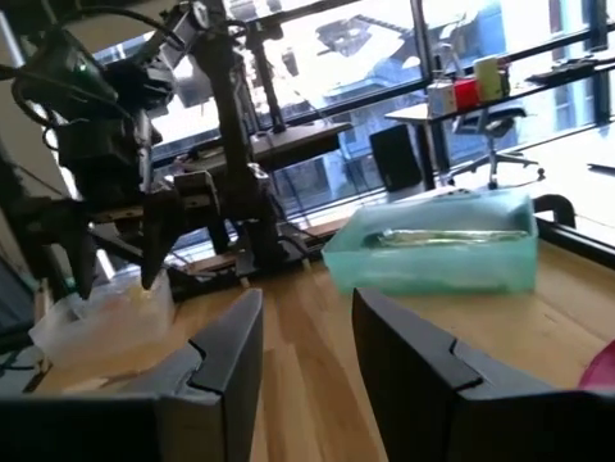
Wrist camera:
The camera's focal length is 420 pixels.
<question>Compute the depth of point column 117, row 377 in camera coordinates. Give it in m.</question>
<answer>About 0.51 metres.</answer>
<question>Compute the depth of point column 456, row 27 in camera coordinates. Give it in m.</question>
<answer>About 3.44 metres.</answer>
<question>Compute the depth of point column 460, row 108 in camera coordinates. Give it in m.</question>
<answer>About 2.23 metres.</answer>
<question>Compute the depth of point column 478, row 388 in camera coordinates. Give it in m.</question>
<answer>About 0.06 metres.</answer>
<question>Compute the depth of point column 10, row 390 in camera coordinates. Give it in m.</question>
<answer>About 0.55 metres.</answer>
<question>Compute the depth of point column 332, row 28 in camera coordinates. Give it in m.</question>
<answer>About 3.42 metres.</answer>
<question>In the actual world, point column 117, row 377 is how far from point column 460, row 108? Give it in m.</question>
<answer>About 2.17 metres.</answer>
